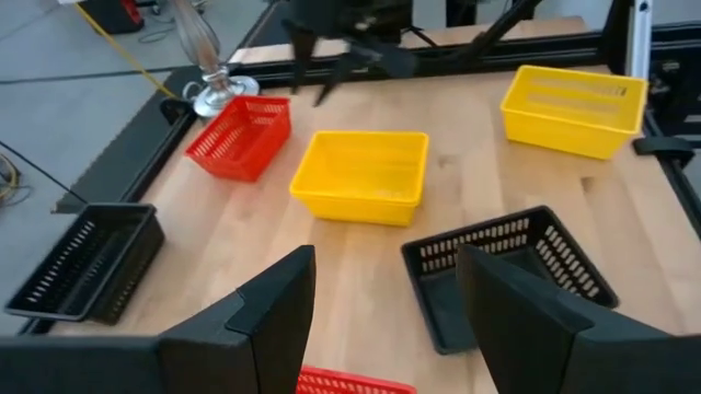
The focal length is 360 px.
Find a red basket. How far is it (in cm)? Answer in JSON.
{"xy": [234, 148], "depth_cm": 60.0}
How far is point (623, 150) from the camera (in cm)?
45.3
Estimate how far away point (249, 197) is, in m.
0.52
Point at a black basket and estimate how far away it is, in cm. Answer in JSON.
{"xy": [79, 288], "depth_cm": 45.3}
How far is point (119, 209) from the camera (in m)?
0.47
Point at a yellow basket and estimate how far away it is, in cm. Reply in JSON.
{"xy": [571, 109], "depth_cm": 51.2}
